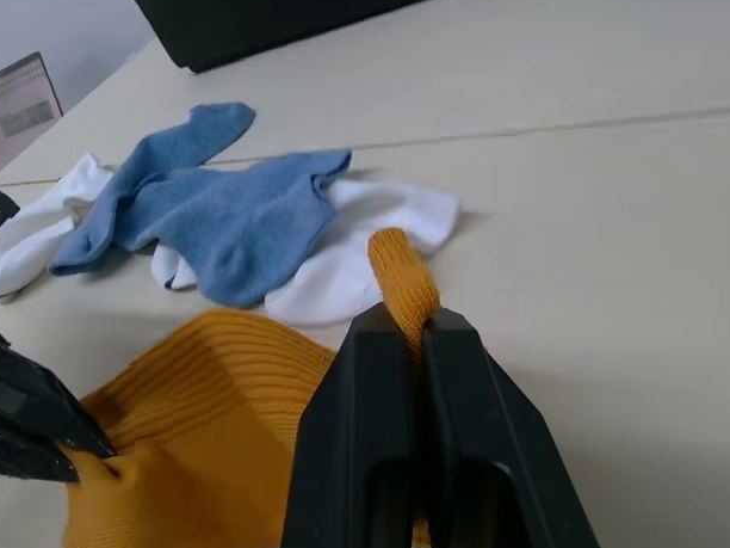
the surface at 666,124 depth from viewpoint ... 0.196m.
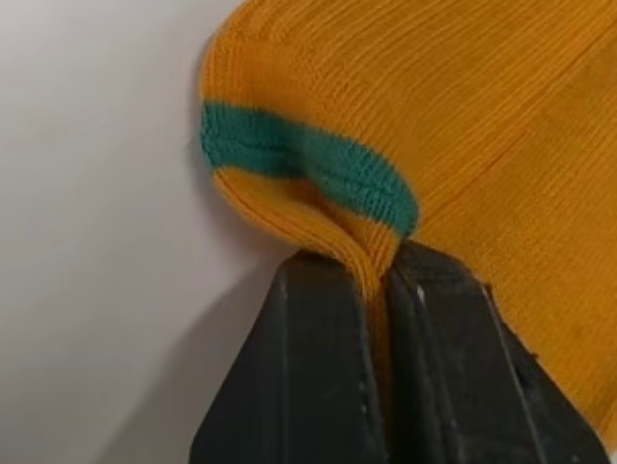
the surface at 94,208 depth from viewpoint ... 0.097m.
